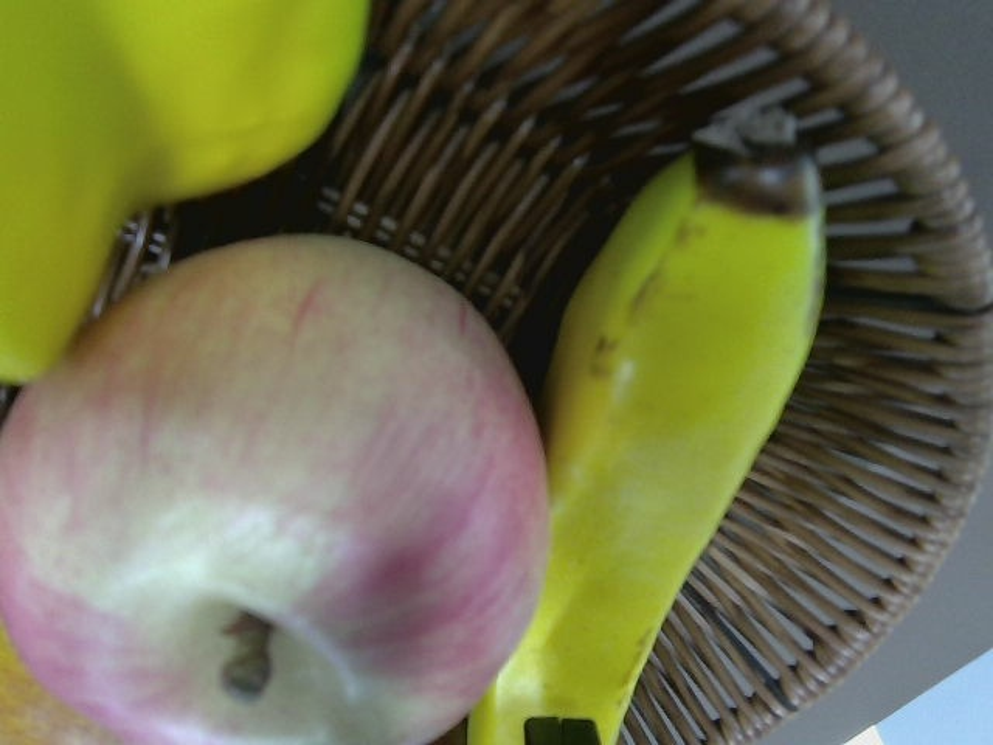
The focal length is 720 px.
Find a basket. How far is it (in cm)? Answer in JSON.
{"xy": [501, 128], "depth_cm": 12.8}
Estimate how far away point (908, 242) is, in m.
0.113
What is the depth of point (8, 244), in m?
0.071
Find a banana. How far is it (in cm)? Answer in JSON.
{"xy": [680, 353], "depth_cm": 10.5}
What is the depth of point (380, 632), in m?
0.091
